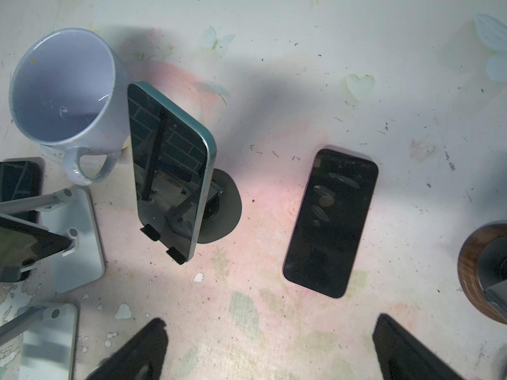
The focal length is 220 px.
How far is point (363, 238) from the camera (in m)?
0.24
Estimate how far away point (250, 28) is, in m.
0.29
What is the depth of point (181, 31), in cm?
30.2
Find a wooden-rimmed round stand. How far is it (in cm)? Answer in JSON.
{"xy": [505, 265], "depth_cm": 21.6}
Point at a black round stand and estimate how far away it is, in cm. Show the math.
Location: (223, 215)
Endpoints: (216, 240), (230, 177)
Span in the image = sqrt((230 - 216)^2 + (240 - 177)^2) = 65 px
Real span: about 7.3 cm
Distance from the camera = focal length * real span / span in the image = 220 * 7.3 / 65 = 24.7 cm
